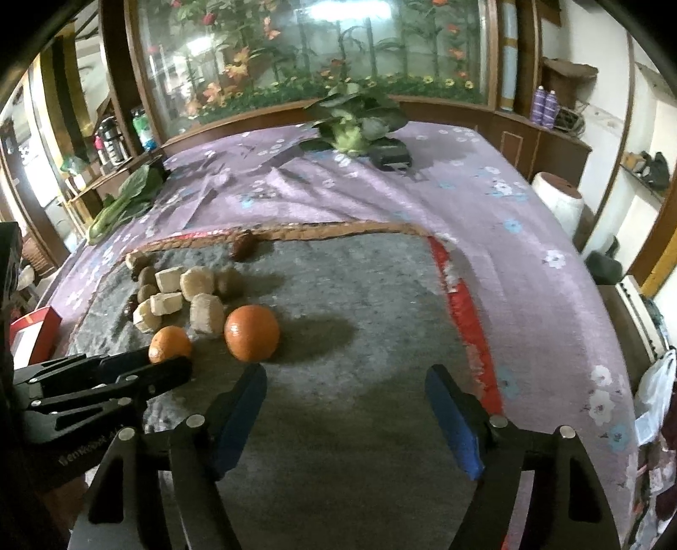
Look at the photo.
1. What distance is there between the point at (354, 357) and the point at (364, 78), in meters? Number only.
1.319
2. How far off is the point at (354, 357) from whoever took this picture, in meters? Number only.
0.154
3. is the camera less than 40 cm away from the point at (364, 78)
No.
